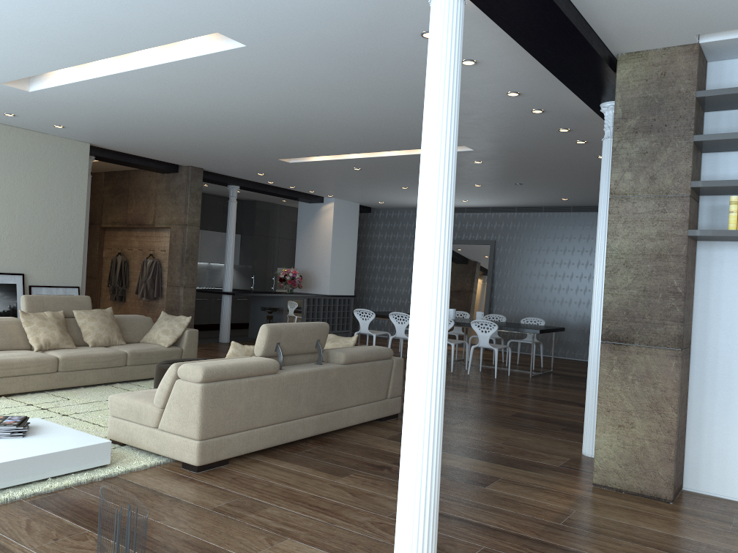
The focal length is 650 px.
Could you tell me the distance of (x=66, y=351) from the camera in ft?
22.3

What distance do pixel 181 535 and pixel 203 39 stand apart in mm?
3626

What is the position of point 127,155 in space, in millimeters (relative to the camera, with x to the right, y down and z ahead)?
(-3682, -1850, 9904)

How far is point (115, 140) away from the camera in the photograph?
8778 mm

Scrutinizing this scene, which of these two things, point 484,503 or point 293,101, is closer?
point 484,503

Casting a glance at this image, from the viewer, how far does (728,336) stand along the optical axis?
441 centimetres

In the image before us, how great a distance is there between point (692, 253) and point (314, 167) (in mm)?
6564

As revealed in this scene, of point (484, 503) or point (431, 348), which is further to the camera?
point (484, 503)

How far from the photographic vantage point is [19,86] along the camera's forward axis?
6373 mm

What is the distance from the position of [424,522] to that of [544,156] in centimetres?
620

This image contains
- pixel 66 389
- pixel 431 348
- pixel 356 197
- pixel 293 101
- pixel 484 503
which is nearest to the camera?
pixel 431 348

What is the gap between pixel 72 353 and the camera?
22.0ft

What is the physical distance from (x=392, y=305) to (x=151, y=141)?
24.9 feet

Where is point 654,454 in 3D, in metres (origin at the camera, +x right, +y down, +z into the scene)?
(1.88, 1.17, 4.27)

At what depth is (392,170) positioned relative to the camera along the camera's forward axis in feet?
32.4

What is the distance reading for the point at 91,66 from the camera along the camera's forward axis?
586 centimetres

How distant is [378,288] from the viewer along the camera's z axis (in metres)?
15.2

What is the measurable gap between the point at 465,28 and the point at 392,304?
11.0 meters

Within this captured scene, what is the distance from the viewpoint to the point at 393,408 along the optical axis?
6216 mm

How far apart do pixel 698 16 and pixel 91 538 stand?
172 inches

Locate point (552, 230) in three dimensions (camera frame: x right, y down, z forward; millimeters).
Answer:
(3654, -912, 12940)

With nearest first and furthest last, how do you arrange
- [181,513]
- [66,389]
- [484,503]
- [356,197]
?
1. [181,513]
2. [484,503]
3. [66,389]
4. [356,197]

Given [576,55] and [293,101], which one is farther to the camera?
[293,101]
